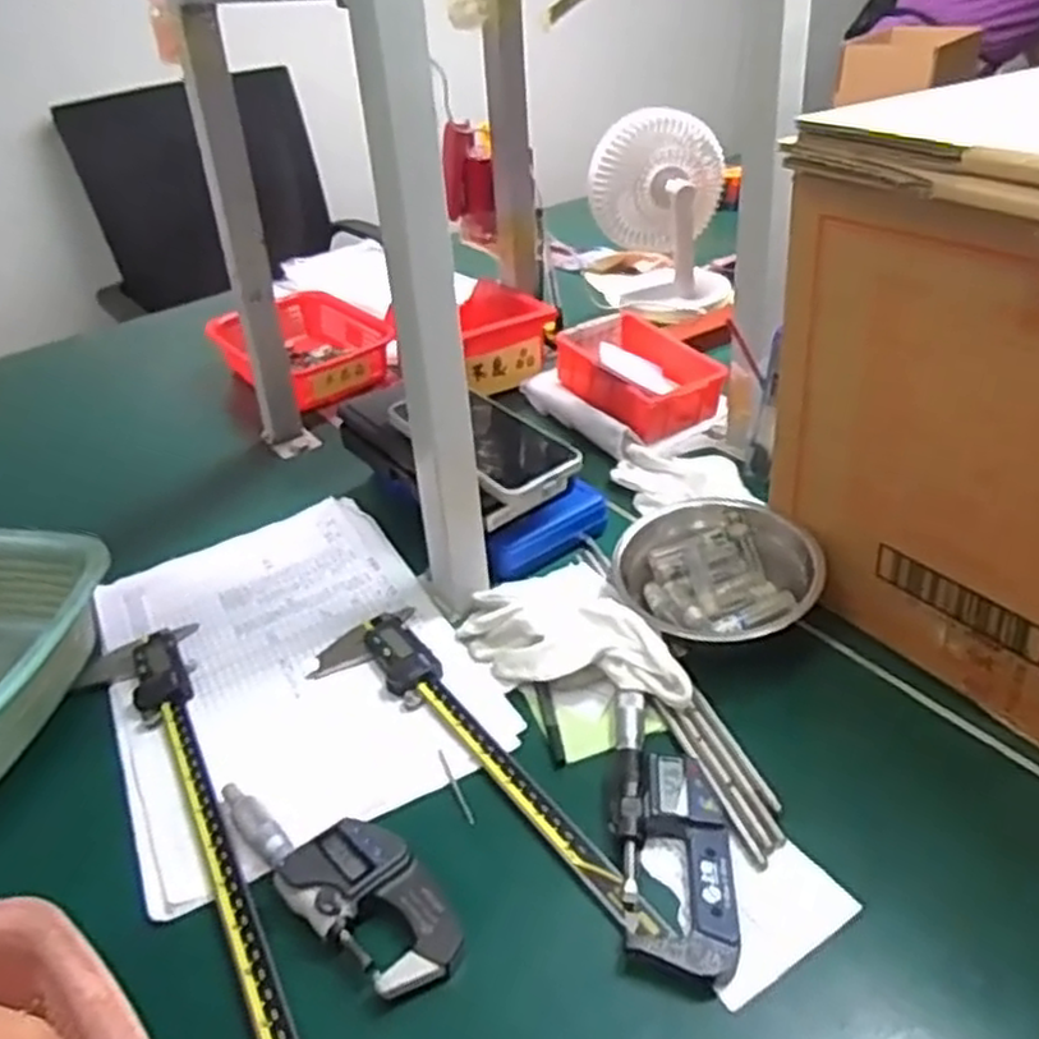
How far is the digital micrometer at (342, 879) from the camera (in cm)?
44.4
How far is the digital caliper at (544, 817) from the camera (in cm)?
49.8
